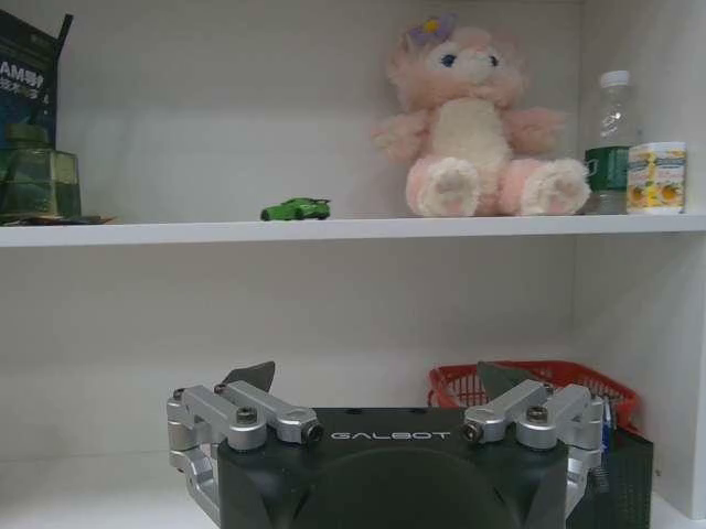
the camera and the spot at pixel (662, 198) more than 70 centimetres apart?
a. Yes b. No
Answer: b. No
Estimate the distance that separates the spot at pixel (380, 385) and the spot at pixel (151, 475).
a. 140.0 centimetres b. 279.5 centimetres c. 70.1 centimetres d. 35.1 centimetres
Answer: d. 35.1 centimetres
I need the actual distance from the spot at pixel (642, 57) to the spot at pixel (311, 42), not the on-screen one.
a. 26.7 centimetres b. 43.6 centimetres
Answer: b. 43.6 centimetres
How far into the scene is the spot at pixel (151, 475), counting from the camera?
a. 60.5 centimetres b. 95.6 centimetres
Answer: a. 60.5 centimetres
Okay, how far behind the spot at pixel (642, 57) does the spot at pixel (311, 42) sit?
a. 17.7 centimetres b. 38.2 centimetres c. 8.2 centimetres
Answer: c. 8.2 centimetres
